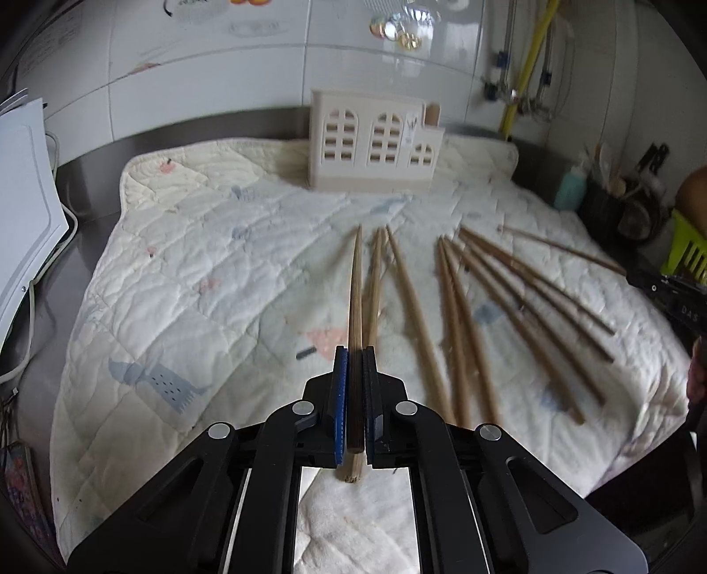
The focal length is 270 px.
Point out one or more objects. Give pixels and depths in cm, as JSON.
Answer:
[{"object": "quilted mat", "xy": [186, 274], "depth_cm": 21.2}, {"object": "loose chopsticks", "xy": [512, 317], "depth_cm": 20.9}, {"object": "cream house-shaped utensil holder", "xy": [376, 150], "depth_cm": 33.5}]

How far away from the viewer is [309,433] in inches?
2.63

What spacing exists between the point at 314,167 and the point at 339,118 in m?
0.075

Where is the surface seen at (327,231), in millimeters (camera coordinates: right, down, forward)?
(-31, -57, 282)

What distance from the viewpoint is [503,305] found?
0.219 meters

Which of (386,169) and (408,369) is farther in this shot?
(386,169)

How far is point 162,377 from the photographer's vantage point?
0.138 m

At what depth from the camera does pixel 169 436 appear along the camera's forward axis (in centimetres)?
11.1

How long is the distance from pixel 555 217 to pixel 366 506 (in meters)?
0.554

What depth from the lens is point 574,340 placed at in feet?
0.642

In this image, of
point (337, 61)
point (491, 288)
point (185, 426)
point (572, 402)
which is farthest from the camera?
point (337, 61)

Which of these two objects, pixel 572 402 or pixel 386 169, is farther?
pixel 386 169

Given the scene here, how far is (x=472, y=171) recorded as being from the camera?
0.504m

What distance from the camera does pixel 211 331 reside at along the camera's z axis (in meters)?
0.172

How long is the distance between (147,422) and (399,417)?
152mm

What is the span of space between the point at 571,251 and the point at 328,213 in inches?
14.59

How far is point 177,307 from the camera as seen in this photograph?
0.600ft

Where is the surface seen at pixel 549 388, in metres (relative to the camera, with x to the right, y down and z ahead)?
(0.147, 0.079, 0.159)
